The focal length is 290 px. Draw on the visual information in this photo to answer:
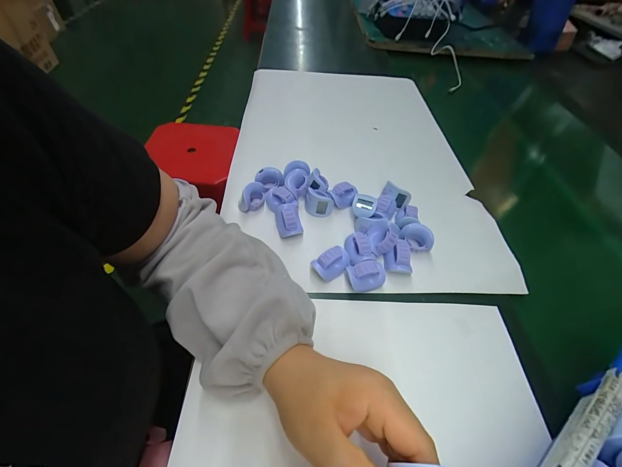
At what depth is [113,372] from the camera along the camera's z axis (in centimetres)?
26.4

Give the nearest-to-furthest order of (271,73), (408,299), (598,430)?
(598,430) < (408,299) < (271,73)

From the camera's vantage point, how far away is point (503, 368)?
271mm

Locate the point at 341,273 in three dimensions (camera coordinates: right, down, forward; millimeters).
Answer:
(36, 46, 332)

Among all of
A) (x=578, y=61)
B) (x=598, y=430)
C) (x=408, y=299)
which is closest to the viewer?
(x=598, y=430)

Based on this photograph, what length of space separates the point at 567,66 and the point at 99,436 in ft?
5.64

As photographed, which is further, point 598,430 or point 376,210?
point 376,210

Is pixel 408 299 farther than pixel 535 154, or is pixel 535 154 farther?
pixel 535 154

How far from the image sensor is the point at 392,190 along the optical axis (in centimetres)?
39.2

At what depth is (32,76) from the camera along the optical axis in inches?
6.77

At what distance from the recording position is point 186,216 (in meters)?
0.28

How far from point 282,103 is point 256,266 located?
641mm

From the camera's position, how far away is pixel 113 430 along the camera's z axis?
0.846 feet

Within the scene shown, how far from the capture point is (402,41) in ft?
2.52

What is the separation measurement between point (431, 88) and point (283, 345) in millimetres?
1002

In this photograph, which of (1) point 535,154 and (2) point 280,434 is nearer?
(2) point 280,434

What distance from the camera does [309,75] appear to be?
691mm

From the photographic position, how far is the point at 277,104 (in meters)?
0.77

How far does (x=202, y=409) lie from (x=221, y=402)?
0.02 m

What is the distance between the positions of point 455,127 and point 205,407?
4.350 ft

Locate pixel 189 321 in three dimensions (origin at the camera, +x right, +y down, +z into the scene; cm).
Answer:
(-10.4, 7.6, 24.8)

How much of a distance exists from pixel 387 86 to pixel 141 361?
71.7 cm

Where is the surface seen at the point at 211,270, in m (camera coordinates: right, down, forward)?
(-0.085, 0.031, 0.248)
